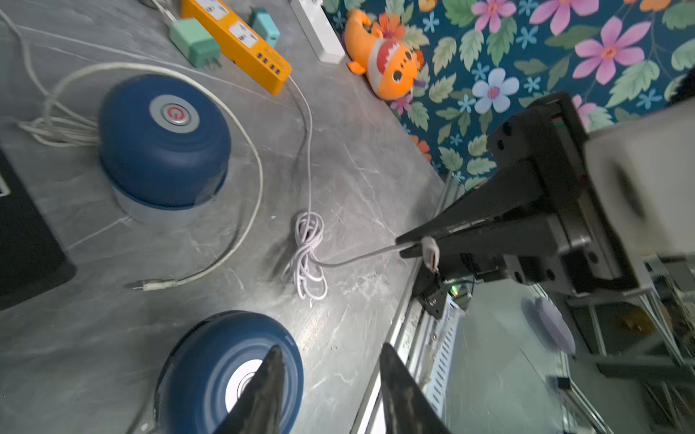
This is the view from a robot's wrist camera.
**Question:** If the camera were pointing due south, would the orange plush toy be east or west of the orange power strip?
**Answer:** west

**Question:** If the image were flipped horizontally, which would be further left, the orange plush toy or the orange power strip?
**Answer:** the orange plush toy

**Question:** A list sorted from nearest to farthest from the camera puts the orange plush toy before the orange power strip. Is that order wrong or correct?
**Answer:** wrong

**Question:** Does the orange power strip fail to be nearer the camera than the orange plush toy?
**Answer:** no

